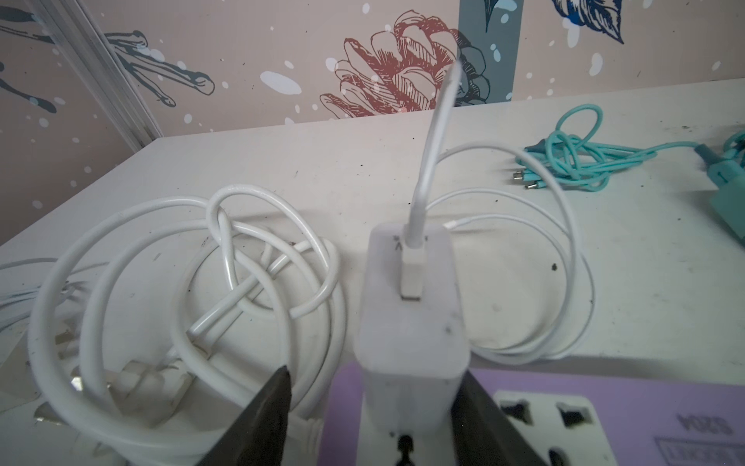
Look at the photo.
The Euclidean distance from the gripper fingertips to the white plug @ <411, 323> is forty-one millimetres.
